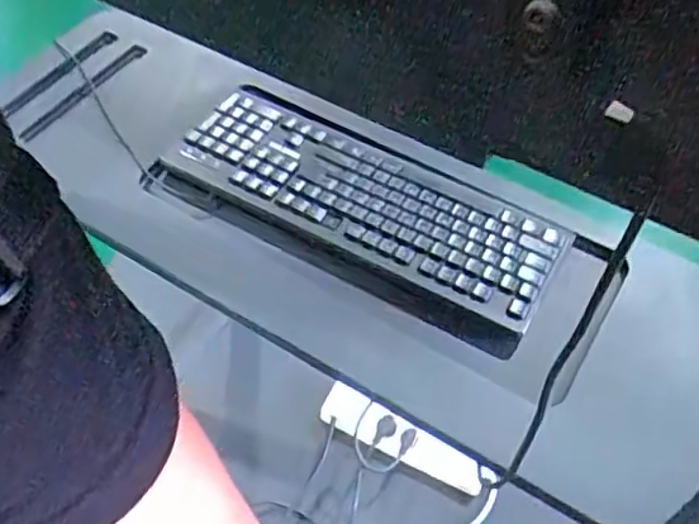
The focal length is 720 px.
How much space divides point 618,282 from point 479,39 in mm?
509

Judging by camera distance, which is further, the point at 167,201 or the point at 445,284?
the point at 167,201

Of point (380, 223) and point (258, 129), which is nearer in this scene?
point (380, 223)

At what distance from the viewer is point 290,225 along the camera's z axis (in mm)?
731

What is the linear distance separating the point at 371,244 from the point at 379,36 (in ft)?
1.398

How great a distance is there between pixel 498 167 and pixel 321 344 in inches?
10.16

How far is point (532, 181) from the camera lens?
743 mm

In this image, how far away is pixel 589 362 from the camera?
71.0 centimetres

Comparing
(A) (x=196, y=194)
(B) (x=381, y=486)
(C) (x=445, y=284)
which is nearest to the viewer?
(C) (x=445, y=284)

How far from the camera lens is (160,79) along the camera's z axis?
927 mm

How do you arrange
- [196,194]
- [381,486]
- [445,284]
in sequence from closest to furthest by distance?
1. [445,284]
2. [196,194]
3. [381,486]

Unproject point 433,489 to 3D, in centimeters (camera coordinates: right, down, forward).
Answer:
(12.7, 34.2, 108.3)

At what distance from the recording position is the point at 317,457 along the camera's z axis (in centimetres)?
112.7

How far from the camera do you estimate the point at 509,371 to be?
25.48 inches

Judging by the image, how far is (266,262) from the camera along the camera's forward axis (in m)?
0.725

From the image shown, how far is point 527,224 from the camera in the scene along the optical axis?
708 millimetres

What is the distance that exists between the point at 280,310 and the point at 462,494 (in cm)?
54.3

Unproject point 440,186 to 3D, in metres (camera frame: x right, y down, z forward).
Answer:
(0.094, -0.078, 0.747)

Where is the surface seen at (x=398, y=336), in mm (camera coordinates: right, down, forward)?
(45, 69, 671)

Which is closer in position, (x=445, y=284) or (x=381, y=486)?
(x=445, y=284)

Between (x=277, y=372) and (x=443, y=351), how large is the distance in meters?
0.510

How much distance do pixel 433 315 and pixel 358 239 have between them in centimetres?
10.5

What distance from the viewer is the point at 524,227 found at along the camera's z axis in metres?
0.706
